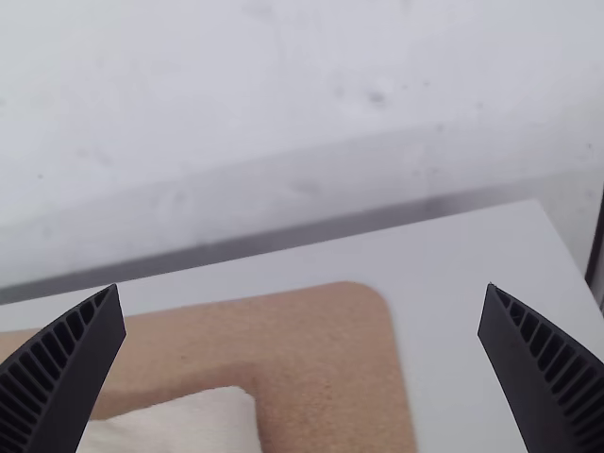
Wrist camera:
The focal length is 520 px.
Input: How far does the point at (363, 210) lie from the point of view of this shot? No need to be exact.
Output: 826 mm
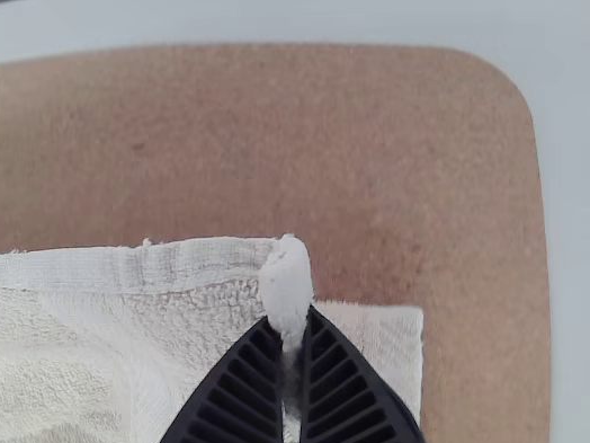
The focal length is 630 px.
Input: How far does the point at (456, 417) lie from the point of view of this shot? No need to be exact.
Output: 230 mm
